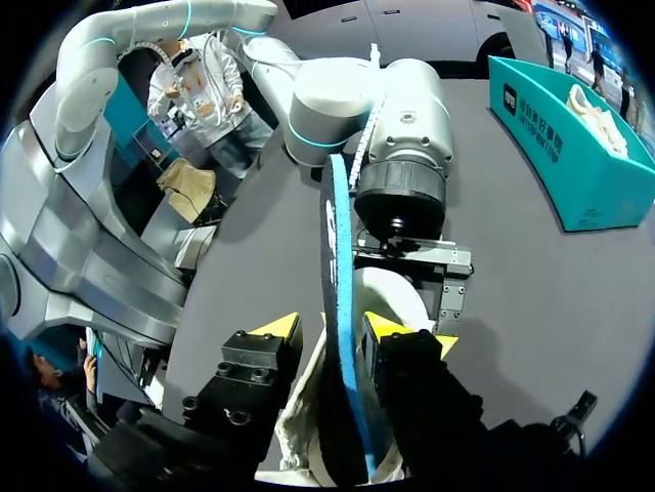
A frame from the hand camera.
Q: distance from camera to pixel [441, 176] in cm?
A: 13.5 centimeters.
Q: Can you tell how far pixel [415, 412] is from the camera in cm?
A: 4.8 centimeters.
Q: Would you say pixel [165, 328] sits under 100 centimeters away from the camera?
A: Yes.
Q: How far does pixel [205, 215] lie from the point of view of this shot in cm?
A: 160.6 centimeters.
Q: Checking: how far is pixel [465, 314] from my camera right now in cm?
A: 18.1 centimeters.
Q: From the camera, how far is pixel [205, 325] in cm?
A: 28.6 centimeters.
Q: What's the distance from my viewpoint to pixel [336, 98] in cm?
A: 21.0 centimeters.
